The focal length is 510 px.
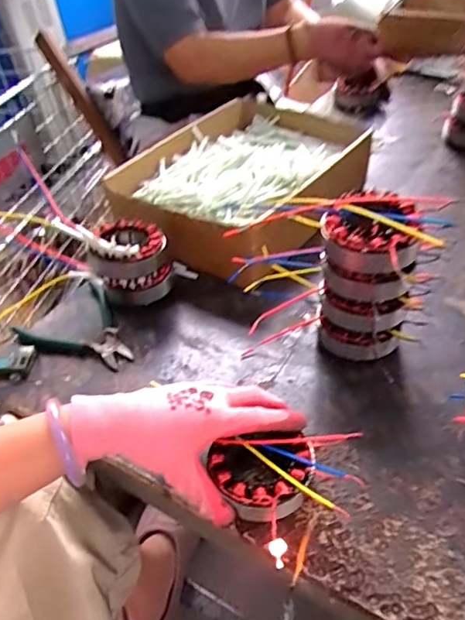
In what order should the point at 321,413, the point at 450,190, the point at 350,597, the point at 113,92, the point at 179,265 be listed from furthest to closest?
the point at 113,92 > the point at 450,190 > the point at 179,265 > the point at 321,413 > the point at 350,597

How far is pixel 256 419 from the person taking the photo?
1.337 ft

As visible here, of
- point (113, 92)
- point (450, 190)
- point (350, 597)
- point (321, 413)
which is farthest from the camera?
point (113, 92)

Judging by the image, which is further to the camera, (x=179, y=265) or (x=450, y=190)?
(x=450, y=190)

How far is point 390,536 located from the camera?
391mm

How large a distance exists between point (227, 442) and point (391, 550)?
15.1 centimetres

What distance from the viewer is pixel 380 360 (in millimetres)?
523

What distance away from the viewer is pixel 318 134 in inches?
32.46

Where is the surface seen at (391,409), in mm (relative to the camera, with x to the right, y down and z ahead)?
(151, 94, 481)

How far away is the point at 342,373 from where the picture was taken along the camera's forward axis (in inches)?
20.58

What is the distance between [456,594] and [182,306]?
1.330 feet

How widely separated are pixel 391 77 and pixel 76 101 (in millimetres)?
780

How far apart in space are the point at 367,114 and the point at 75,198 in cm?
86.3

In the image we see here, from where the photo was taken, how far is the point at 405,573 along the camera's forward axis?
0.37 m

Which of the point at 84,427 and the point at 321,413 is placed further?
the point at 321,413

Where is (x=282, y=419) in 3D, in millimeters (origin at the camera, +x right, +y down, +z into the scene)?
(41, 90, 416)

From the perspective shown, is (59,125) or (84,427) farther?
(59,125)

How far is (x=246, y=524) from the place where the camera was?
40.5cm

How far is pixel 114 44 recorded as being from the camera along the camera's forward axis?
138.4cm

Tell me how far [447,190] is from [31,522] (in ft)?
2.29

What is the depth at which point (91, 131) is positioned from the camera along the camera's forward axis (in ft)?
4.62

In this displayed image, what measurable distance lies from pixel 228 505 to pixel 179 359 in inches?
7.59

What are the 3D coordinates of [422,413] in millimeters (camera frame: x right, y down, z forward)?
(178, 97, 476)
